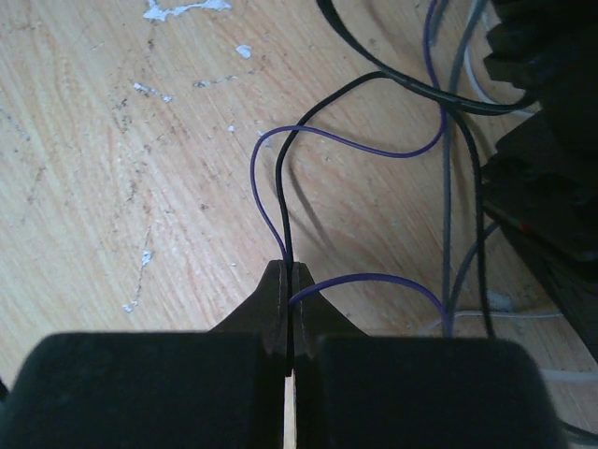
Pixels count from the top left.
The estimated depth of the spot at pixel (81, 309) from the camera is 18.8 cm.
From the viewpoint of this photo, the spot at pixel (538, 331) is 16.7 cm away.
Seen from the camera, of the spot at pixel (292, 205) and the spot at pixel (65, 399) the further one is the spot at pixel (292, 205).
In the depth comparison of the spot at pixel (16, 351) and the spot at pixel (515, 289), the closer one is the spot at pixel (515, 289).
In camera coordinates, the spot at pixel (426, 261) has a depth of 16.6 cm.
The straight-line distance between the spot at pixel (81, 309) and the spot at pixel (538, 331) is 22.4 cm.
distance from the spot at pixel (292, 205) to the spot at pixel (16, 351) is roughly 17.1 cm
